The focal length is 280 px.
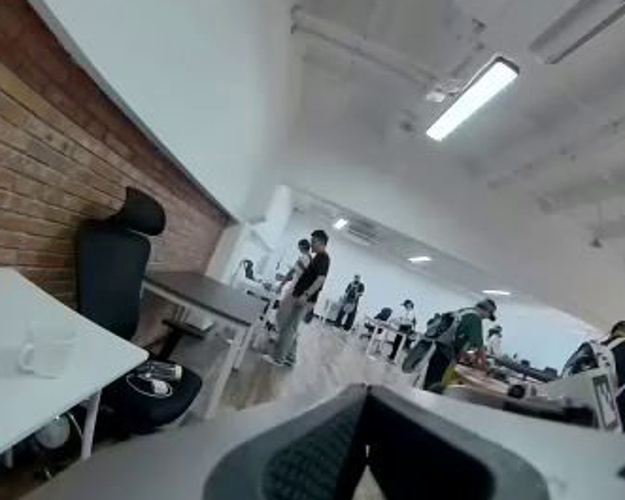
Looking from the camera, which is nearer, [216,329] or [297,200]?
[216,329]

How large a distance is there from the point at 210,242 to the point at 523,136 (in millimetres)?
3675

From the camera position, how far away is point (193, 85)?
1234 mm

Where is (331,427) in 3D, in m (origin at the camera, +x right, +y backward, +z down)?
(0.004, -0.084, 0.058)

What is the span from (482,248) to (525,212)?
3.202 feet

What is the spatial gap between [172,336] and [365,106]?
2.983 metres

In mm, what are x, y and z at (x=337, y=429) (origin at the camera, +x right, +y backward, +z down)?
(6, -87, 60)

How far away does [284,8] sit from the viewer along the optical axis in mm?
1607

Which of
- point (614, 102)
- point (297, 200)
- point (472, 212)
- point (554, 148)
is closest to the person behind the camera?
point (614, 102)

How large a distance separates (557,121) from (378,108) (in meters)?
1.949

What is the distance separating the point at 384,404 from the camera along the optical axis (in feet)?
0.304

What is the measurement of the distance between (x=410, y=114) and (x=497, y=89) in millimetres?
1165

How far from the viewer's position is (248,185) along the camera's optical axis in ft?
9.966

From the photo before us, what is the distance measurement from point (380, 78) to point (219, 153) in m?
1.718

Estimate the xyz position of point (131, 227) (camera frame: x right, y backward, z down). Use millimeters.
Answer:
(-829, -1236, -99)

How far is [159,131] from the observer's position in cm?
117.5

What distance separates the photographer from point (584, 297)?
3.543 metres

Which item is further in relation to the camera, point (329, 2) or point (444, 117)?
point (444, 117)

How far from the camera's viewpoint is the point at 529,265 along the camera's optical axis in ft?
11.859

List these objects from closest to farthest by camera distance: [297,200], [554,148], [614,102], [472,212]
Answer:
[614,102] < [554,148] < [472,212] < [297,200]

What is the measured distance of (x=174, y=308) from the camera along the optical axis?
273.7 cm

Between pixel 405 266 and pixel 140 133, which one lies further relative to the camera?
pixel 405 266

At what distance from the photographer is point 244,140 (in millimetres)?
2287
